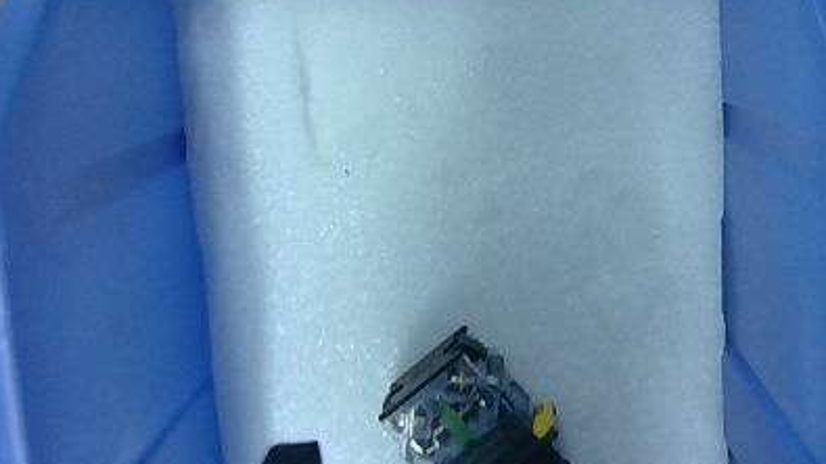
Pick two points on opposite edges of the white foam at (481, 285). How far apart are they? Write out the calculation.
True size ≈ 16.6 cm
Edge pixels: (210, 293), (720, 279)
Size in pixels = sqrt((720 - 210)^2 + (293 - 279)^2) = 510 px
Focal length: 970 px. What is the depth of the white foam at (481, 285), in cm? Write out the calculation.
Depth = focal length * true size / size in pixels = 970 * 16.6 / 510 = 31.6 cm
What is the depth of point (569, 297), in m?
0.32
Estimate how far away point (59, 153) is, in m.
0.23
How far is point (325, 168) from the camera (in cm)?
30.9
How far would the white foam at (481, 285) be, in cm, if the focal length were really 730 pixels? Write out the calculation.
Depth = focal length * true size / size in pixels = 730 * 16.6 / 510 = 23.8 cm
